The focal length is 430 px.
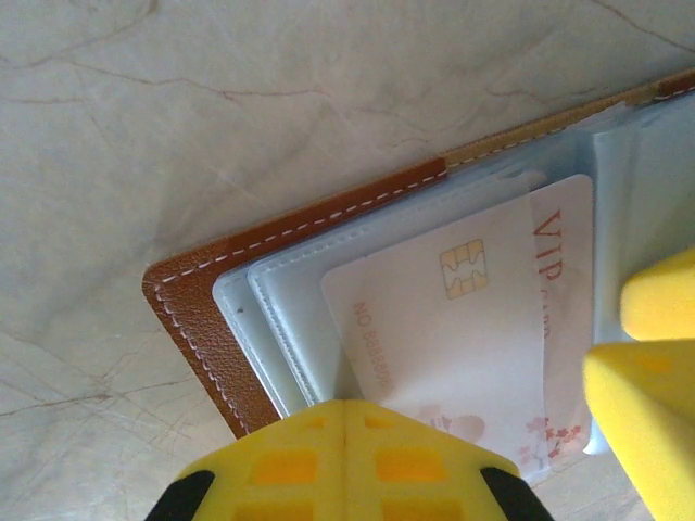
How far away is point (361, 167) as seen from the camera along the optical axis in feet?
0.25

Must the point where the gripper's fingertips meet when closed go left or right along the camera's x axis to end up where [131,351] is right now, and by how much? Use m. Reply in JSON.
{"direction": "left", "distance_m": 0.041}

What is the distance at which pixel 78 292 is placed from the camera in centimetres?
7.3

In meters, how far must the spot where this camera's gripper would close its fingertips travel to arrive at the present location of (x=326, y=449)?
0.02

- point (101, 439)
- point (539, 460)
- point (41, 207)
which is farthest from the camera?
point (539, 460)

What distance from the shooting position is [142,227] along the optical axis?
0.07m

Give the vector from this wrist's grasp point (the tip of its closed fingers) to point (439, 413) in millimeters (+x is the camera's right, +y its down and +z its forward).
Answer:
(22, 0, 5)

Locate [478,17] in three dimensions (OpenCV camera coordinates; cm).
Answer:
(2.2, -4.0, 6.9)

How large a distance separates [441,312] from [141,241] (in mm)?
57

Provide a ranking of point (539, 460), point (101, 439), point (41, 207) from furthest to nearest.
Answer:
1. point (539, 460)
2. point (101, 439)
3. point (41, 207)

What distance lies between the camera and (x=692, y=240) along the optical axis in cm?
9.4

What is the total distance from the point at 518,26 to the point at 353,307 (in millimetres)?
57

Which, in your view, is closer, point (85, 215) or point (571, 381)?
point (85, 215)

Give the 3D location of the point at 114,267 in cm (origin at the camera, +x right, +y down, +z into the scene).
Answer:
(-3.9, 0.1, 7.3)

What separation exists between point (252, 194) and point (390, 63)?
0.03 m

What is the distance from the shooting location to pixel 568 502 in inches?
6.51

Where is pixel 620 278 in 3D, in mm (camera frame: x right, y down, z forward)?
(62, 4, 93)

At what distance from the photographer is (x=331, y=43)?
0.07m

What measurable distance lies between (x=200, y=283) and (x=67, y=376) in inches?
1.26

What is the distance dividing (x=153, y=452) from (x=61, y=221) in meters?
0.06

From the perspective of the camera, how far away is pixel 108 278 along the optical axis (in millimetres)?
73

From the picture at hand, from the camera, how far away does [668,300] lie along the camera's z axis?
8.8 cm

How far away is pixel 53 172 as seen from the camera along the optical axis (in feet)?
0.21

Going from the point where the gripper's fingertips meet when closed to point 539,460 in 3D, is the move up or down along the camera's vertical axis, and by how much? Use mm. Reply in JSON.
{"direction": "down", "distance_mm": 20}

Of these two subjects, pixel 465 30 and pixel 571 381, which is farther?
pixel 571 381

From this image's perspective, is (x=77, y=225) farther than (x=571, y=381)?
No
